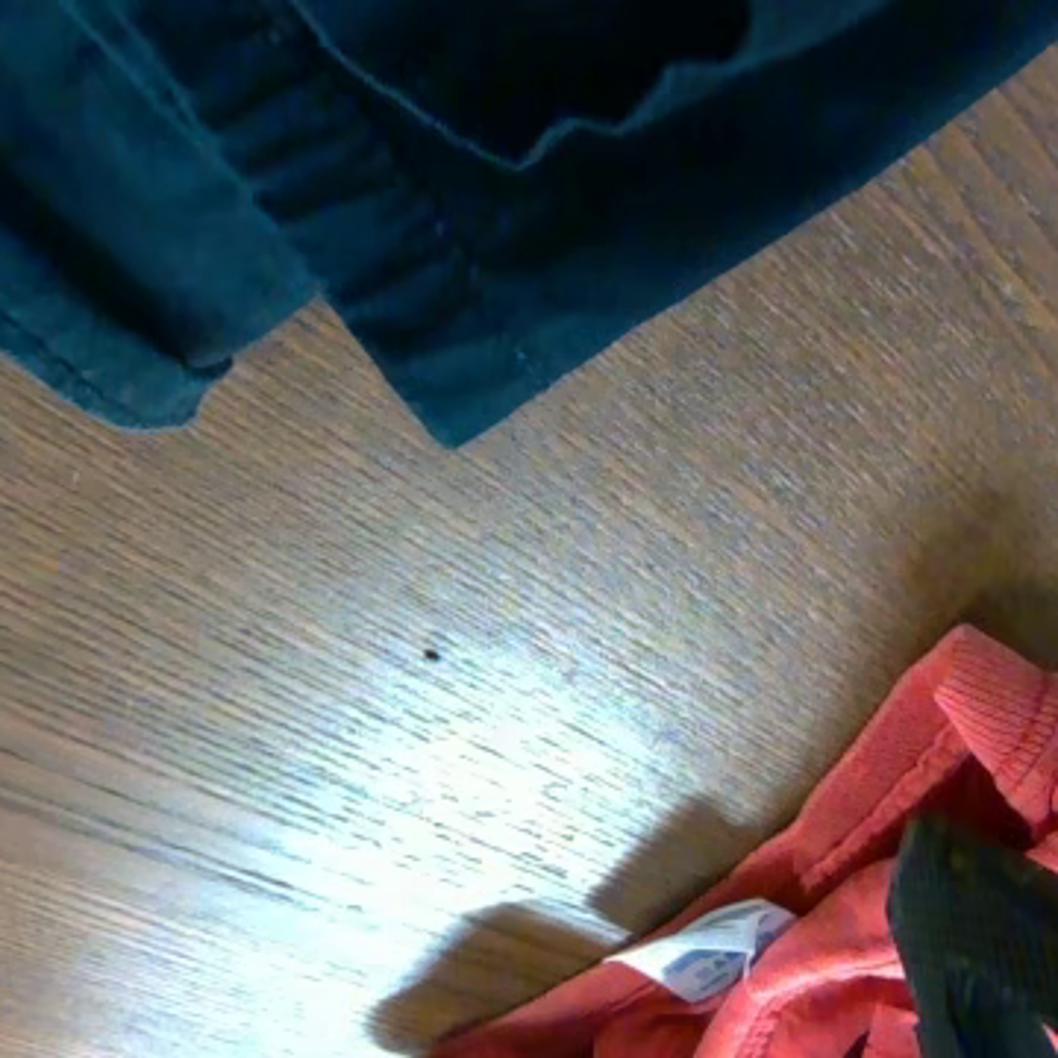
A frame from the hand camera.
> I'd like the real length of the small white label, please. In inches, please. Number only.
1.3
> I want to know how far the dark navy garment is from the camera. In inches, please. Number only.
3.5
